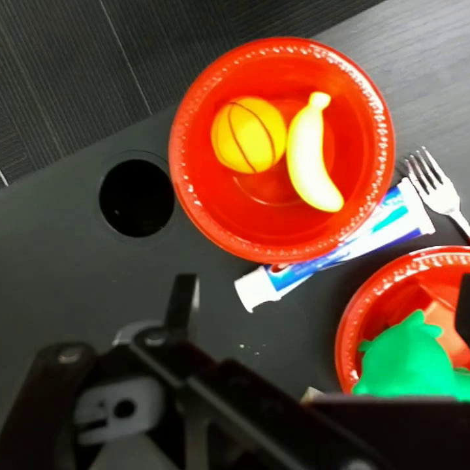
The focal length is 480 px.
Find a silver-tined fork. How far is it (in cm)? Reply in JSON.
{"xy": [438, 193], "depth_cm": 40.7}
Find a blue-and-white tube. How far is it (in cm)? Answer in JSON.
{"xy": [385, 228], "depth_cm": 40.4}
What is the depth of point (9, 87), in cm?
116.7
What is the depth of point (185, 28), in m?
1.099
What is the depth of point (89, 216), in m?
0.445
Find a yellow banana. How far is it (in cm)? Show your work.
Location: (312, 156)
Endpoints: (305, 105), (318, 210)
Apparent size = sqrt((318 - 305)^2 + (210 - 105)^2) = 106 px
Real size: about 8.3 cm
Depth = focal length * real size / apparent size = 480 * 8.3 / 106 = 37.6 cm
